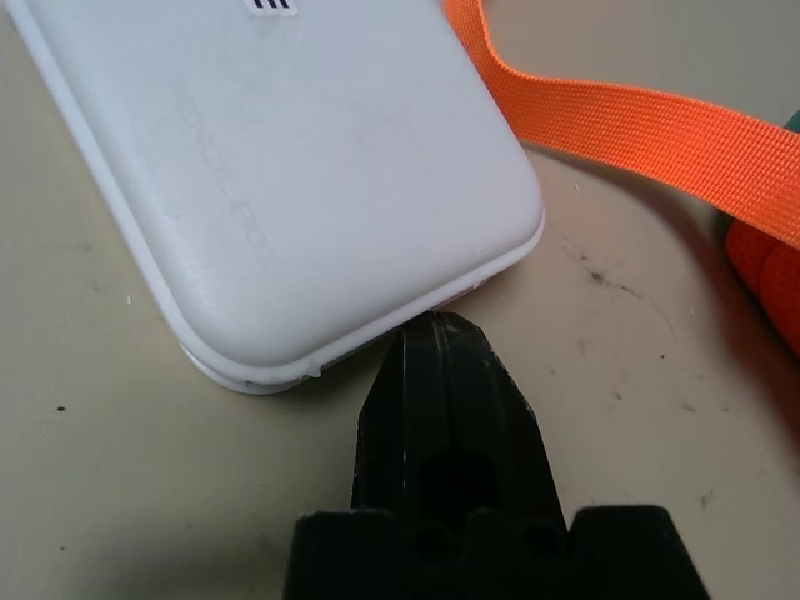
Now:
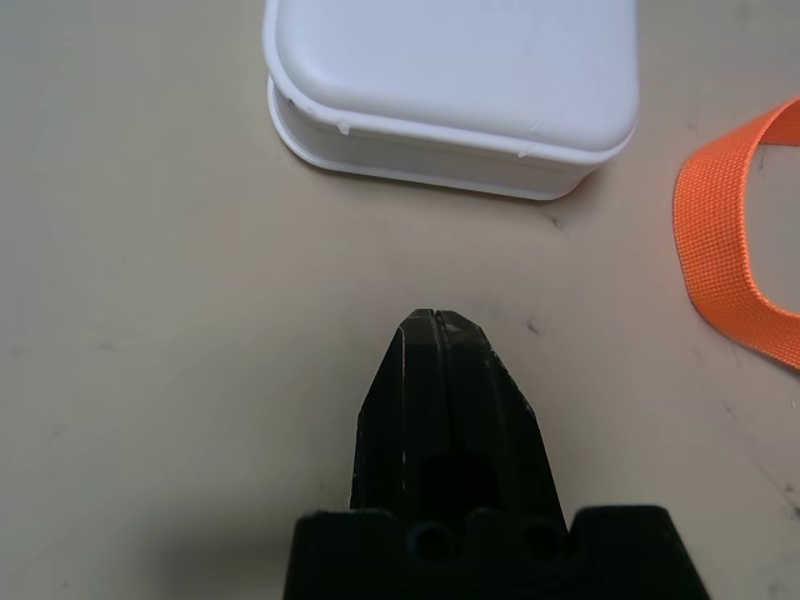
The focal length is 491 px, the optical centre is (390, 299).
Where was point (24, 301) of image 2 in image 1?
out of view
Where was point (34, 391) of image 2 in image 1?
out of view
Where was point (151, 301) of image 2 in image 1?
out of view
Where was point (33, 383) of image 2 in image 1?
out of view
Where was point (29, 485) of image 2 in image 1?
out of view
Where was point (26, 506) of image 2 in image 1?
out of view
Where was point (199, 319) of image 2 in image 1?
out of view
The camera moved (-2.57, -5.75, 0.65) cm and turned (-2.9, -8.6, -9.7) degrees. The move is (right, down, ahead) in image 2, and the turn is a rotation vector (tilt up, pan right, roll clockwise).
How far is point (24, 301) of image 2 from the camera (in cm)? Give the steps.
In image 1: out of view, so can't triangulate
Depth by eye ≈ 10.3 cm
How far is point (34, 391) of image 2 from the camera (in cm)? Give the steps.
In image 1: out of view, so can't triangulate
Depth by eye ≈ 10.0 cm
